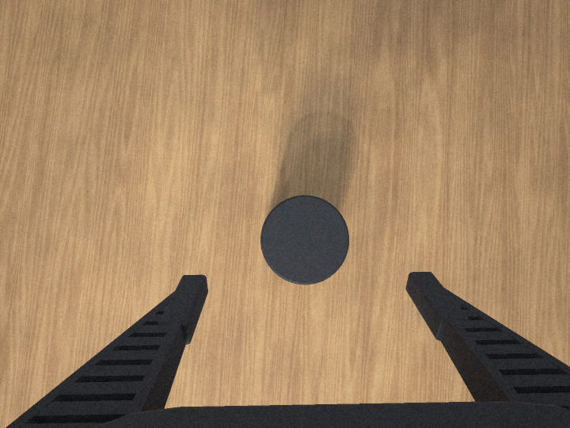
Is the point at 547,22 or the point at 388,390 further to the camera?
the point at 547,22

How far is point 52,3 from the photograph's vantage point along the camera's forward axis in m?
0.206

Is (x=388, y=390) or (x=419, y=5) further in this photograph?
(x=419, y=5)

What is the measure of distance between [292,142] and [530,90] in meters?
0.190

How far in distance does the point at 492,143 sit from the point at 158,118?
0.249 m

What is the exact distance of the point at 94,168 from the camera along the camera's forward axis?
7.86 inches

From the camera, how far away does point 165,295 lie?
197 millimetres

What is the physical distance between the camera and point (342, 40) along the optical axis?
21.5 cm

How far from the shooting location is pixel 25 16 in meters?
0.204

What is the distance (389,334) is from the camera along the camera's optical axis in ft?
0.666

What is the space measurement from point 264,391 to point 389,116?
21.6cm

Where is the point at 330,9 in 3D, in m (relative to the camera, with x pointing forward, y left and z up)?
(0.216, -0.035, 0.155)

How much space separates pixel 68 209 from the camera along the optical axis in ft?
0.646

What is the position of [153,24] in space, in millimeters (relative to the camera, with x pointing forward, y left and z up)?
(209, 96, 138)

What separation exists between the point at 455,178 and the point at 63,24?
0.307 metres

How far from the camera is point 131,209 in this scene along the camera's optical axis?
7.84 inches
